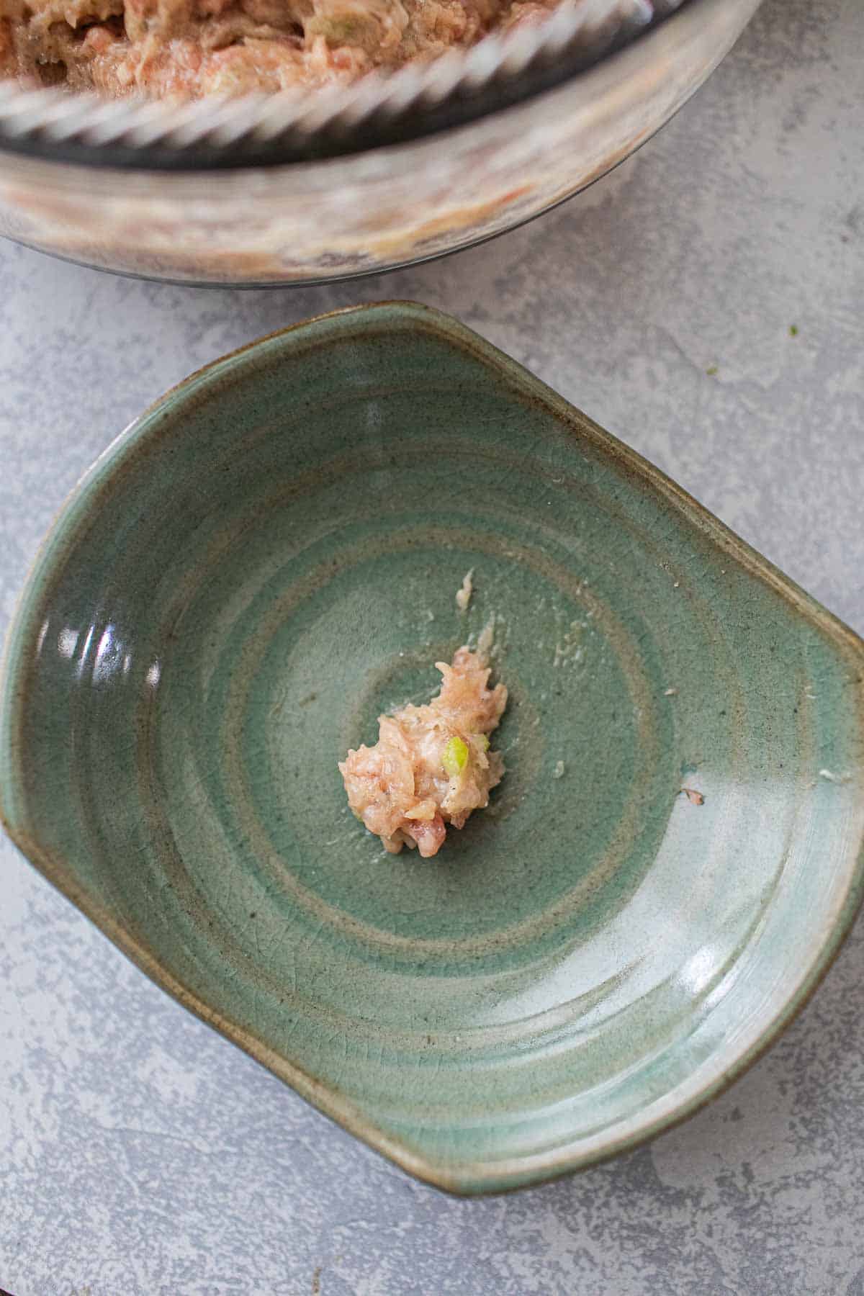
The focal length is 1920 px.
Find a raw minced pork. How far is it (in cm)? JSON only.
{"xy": [430, 759], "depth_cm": 34.4}
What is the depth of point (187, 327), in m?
0.367
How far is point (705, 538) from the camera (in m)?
0.339
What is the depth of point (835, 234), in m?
0.365
